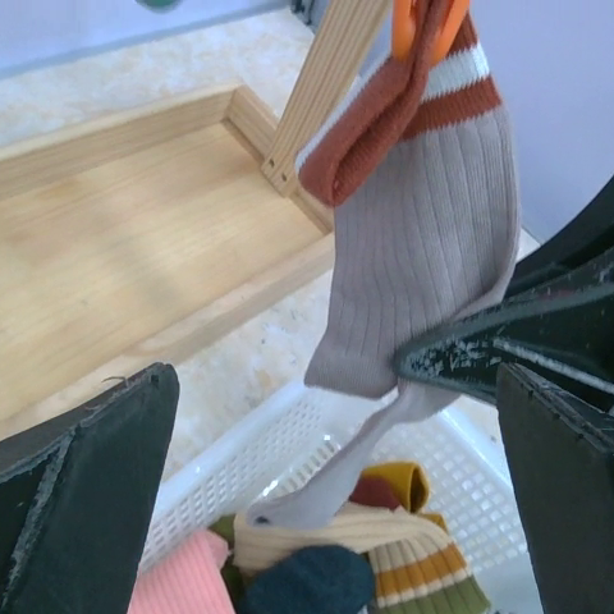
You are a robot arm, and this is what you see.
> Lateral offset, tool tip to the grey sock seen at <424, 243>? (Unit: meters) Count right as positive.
0.029
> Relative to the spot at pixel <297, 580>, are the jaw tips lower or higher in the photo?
Higher.
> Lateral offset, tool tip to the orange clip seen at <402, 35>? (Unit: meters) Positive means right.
0.016
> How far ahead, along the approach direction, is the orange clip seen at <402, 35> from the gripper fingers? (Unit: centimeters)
5.6
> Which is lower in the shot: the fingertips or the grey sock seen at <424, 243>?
The fingertips.
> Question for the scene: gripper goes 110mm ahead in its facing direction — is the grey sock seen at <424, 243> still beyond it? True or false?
False.
